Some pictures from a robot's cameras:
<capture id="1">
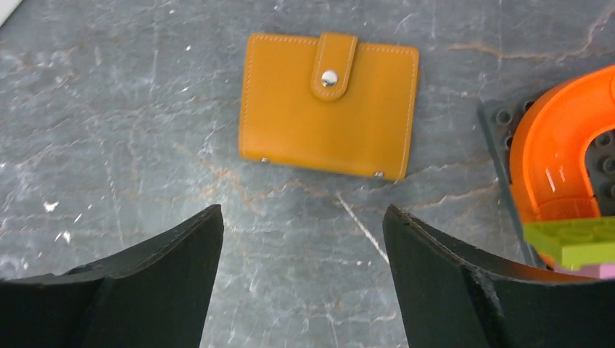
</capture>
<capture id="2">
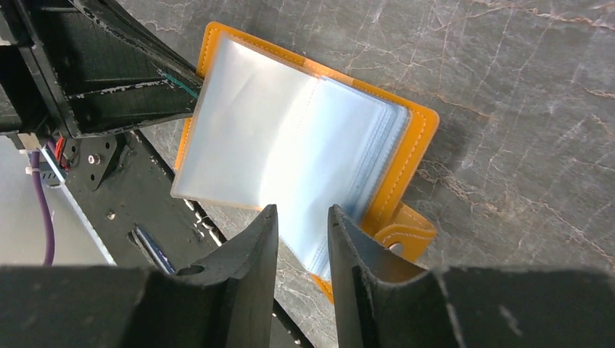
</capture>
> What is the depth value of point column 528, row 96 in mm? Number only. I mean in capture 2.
143
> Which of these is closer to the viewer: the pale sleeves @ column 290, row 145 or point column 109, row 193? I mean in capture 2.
pale sleeves @ column 290, row 145
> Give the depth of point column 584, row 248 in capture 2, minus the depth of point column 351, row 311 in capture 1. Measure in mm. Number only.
-79
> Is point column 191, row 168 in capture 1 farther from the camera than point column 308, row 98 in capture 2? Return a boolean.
true
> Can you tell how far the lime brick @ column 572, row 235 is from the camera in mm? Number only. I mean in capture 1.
150
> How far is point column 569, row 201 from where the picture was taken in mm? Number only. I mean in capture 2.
139
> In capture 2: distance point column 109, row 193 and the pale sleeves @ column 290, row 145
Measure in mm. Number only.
212
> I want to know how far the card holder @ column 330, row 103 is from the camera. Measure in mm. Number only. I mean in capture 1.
189
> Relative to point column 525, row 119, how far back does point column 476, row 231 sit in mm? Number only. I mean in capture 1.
28
